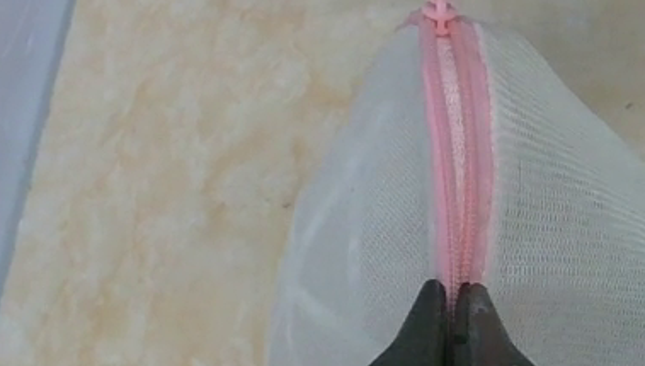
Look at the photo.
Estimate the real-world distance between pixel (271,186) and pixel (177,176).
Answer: 0.068 metres
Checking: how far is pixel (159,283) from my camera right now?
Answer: 0.416 metres
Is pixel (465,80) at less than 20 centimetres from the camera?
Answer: yep
